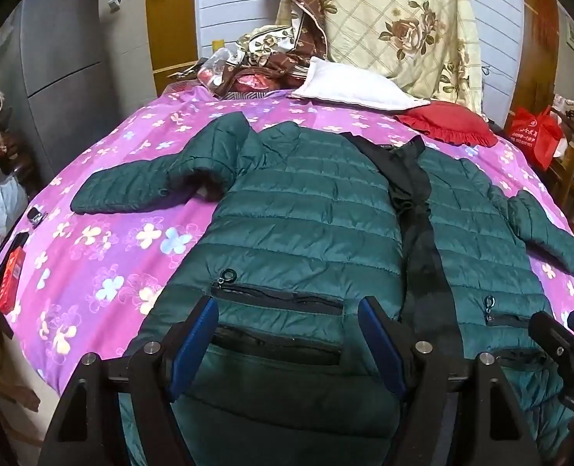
Given the red frilled cushion @ <451, 126> and point <124, 187>, return the one farther from the camera.

The red frilled cushion @ <451, 126>.

Estimate the distance between the camera and point <427, 176>. [mm] No need to be exact.

335 mm.

Is a pink-purple flowered bedspread visible? True or false?

True.

At what distance from the camera does the dark green quilted puffer jacket @ <312, 217> appear? [mm] No need to be exact.

254 mm.

Is the distance from the camera to point <339, 381> greater than the distance to point <108, 240>? True or false?

False.

Where in the image do you see a white pillow, and how far from the camera (in mm)?

<354, 86>, 632 mm

